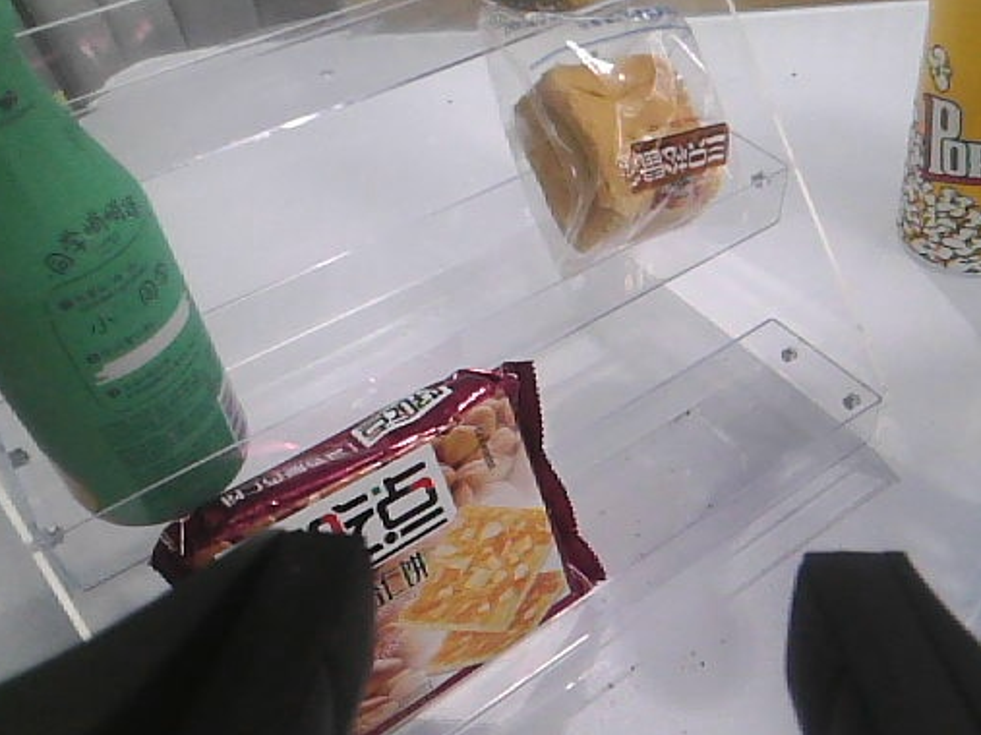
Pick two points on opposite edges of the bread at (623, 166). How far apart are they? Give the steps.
Real size ≈ 7.4 cm
Endpoints: (583, 64), (648, 229)
Size in the image = √((648 − 583)² + (229 − 64)²) = 177 px
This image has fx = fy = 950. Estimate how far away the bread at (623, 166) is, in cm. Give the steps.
Distance = focal length × real size ÷ size in the image = 950 × 7.4 ÷ 177 = 39.7 cm
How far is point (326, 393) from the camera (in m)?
0.535
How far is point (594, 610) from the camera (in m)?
0.432
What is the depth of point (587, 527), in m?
0.464
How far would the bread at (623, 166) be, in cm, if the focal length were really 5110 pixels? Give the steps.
Distance = focal length × real size ÷ size in the image = 5110 × 7.4 ÷ 177 = 213.6 cm
